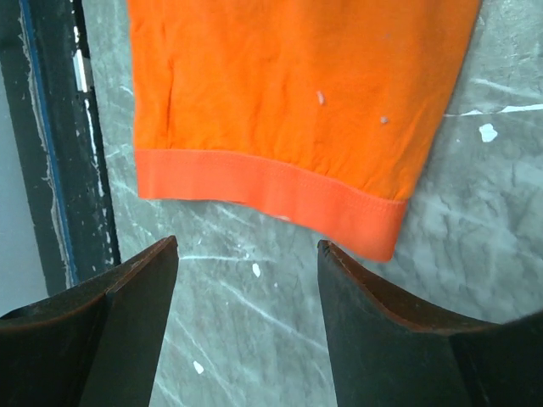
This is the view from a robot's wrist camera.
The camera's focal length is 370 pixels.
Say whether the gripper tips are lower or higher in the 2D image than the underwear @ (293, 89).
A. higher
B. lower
B. lower
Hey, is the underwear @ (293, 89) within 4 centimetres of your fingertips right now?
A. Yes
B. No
B. No
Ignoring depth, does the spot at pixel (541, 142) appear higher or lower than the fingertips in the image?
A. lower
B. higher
B. higher
